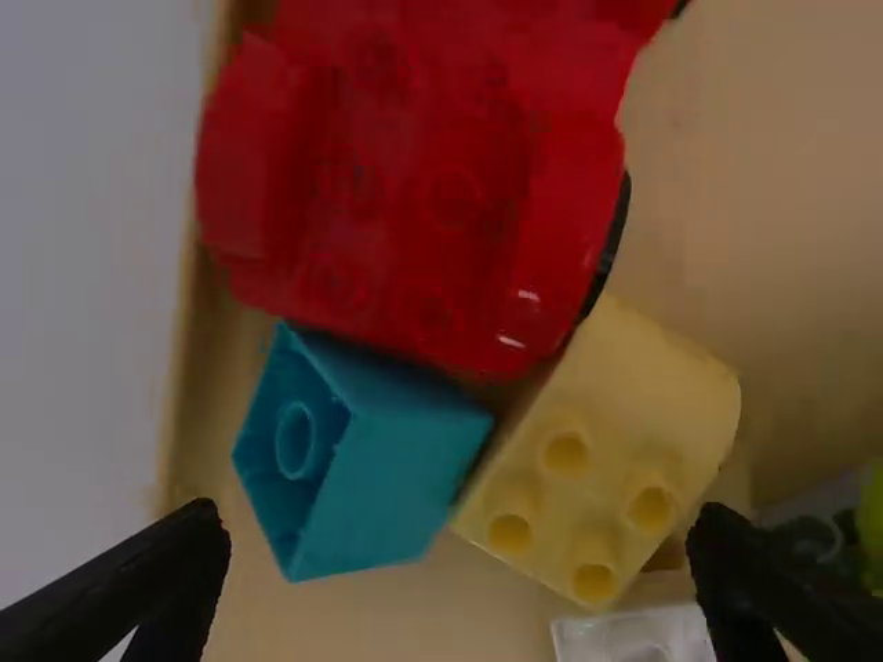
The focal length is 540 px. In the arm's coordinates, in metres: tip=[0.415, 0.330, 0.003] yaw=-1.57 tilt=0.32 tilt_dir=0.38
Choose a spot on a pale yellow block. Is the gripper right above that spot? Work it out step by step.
Pale yellow block: pixel (609, 457)
Where the gripper would land: (457, 525)
Offset right in the image ≈ 0.026 m
Offset up in the image ≈ 0.014 m
Image right, in the arm's axes = (cos(yaw), sin(yaw)) = (cos(-1.57), sin(-1.57)) = (0.001, -1.000)
Image up, in the arm's axes = (-sin(yaw), cos(yaw)) = (1.000, 0.001)
Move = offset right × image right + offset up × image up = 0.026 × (0.001, -1.000) + 0.014 × (1.000, 0.001) = (0.014, -0.026) m
New position = tip + move = (0.415, 0.330) + (0.014, -0.026) = (0.429, 0.304) m
Distance to move = √(0.014² + (-0.026)²) = 0.030 m
Lined up (within 0.02 m)? 0.030 ≥ 0.02, so no
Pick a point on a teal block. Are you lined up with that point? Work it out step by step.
Teal block: pixel (366, 457)
Where the gripper would land: (457, 525)
Offset right in the image ≈ -0.013 m
Offset up in the image ≈ 0.017 m
Image right, in the arm's axes = (cos(yaw), sin(yaw)) = (cos(-1.57), sin(-1.57)) = (0.001, -1.000)
Image up, in the arm's axes = (-sin(yaw), cos(yaw)) = (1.000, 0.001)
Move = offset right × image right + offset up × image up = -0.013 × (0.001, -1.000) + 0.017 × (1.000, 0.001) = (0.017, 0.013) m
New position = tip + move = (0.415, 0.330) + (0.017, 0.013) = (0.432, 0.343) m
Distance to move = √(0.017² + 0.013²) = 0.021 m
Lined up (within 0.02 m)? 0.021 ≥ 0.02, so no
